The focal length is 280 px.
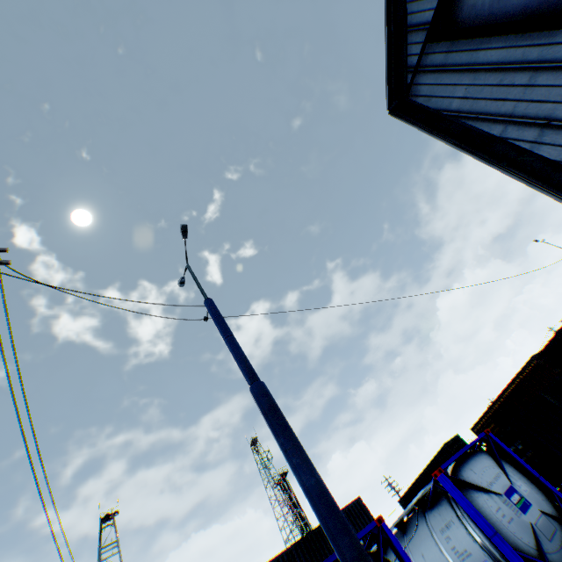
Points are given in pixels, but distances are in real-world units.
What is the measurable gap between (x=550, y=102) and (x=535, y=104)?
0.32 m

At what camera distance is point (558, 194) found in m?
7.26

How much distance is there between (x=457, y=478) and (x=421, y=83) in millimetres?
12738

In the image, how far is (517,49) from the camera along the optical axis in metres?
7.94

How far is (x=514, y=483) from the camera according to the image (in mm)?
7559

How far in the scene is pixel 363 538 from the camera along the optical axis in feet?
58.5

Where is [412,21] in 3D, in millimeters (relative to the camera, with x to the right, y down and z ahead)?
(4832, -9552, 10344)

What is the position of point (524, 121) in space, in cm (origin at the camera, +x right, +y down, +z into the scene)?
(690, -451, 795)

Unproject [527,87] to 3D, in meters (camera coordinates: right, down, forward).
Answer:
(6.87, -5.40, 7.84)

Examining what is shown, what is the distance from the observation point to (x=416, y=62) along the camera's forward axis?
33.7 ft

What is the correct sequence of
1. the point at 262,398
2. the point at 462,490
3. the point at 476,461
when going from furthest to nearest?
the point at 476,461
the point at 462,490
the point at 262,398

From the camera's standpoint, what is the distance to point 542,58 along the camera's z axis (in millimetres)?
7531

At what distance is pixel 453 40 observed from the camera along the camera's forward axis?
9.14 meters

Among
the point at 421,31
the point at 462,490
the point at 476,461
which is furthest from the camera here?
the point at 421,31

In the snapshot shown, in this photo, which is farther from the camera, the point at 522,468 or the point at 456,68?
the point at 456,68

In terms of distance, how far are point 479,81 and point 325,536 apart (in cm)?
2410

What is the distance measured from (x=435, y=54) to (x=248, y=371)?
39.9 feet

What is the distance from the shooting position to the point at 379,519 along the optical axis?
616 centimetres

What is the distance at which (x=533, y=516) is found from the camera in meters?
6.89

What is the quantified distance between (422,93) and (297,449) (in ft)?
40.1

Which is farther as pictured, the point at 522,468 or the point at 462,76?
the point at 462,76

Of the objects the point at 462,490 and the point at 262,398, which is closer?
the point at 262,398

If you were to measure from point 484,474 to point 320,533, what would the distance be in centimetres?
1482
